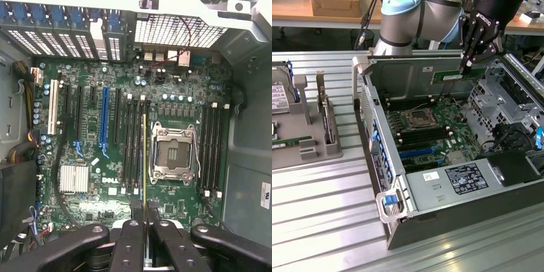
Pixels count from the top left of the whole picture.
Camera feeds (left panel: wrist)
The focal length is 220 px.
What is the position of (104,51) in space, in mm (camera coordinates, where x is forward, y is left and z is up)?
(321, 45, 122)

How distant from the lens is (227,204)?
0.367 metres

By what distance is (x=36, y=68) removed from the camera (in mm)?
336

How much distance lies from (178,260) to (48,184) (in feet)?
1.090

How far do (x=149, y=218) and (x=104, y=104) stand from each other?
0.848 ft

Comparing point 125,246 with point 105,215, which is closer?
point 125,246

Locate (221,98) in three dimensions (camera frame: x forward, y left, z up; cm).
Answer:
(37.4, -14.2, 6.3)

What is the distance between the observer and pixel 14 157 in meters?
0.292

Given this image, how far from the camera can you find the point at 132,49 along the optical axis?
35.0cm

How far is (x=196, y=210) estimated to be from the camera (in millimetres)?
377

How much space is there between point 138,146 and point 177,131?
68mm

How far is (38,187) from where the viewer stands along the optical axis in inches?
14.23

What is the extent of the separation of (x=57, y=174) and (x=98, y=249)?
29.2 centimetres

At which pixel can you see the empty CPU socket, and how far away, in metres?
[173,153], 0.370 metres

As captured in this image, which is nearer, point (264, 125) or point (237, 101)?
point (264, 125)

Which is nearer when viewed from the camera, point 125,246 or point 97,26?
point 125,246

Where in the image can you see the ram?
(145,165)

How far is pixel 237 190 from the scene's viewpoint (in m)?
0.338

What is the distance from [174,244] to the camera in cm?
8.6
